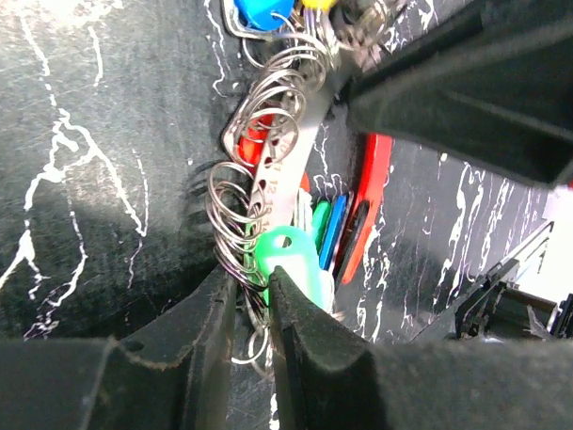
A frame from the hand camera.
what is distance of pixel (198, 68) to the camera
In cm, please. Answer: 11.9 centimeters
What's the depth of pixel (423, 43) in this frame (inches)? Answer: 6.3 inches
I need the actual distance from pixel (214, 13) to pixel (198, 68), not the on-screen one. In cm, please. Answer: 1.7 centimeters
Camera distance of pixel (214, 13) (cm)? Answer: 11.9 centimeters
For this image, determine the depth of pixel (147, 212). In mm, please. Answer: 118 millimeters
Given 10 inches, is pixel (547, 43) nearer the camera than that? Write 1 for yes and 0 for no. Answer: 1
